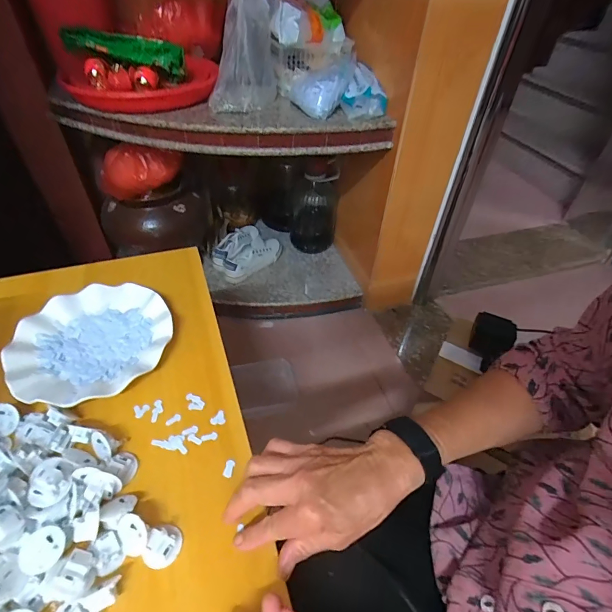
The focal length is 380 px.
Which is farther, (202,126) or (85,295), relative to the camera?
(202,126)

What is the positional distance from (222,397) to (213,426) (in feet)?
0.123

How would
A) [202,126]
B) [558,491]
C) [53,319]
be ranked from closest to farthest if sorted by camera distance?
1. [558,491]
2. [53,319]
3. [202,126]

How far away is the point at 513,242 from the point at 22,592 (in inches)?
64.60

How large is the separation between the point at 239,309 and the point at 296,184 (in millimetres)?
480

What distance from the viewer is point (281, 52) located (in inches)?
35.67

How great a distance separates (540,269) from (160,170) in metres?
1.352

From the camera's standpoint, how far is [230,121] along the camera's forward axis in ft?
2.774

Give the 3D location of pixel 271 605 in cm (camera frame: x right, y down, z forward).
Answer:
(-2.5, 21.5, 27.2)

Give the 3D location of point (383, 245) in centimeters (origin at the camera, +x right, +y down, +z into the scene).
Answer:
(24.0, -18.7, 117.0)

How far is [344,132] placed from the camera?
854 mm

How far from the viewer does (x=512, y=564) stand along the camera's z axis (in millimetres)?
282

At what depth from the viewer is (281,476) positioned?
1.062 feet

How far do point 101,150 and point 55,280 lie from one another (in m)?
0.856

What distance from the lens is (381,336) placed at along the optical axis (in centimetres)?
127.0

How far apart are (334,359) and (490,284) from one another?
2.088 feet

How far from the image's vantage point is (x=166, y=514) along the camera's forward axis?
351mm

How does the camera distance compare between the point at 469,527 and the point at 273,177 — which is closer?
the point at 469,527

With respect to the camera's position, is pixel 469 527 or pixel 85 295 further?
pixel 85 295

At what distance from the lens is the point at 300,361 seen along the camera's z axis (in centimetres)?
123.9

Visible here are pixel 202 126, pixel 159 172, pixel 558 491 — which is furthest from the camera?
pixel 159 172

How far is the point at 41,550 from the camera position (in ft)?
1.000

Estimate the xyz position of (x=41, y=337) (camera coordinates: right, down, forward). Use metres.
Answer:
(-0.331, 0.040, 0.472)
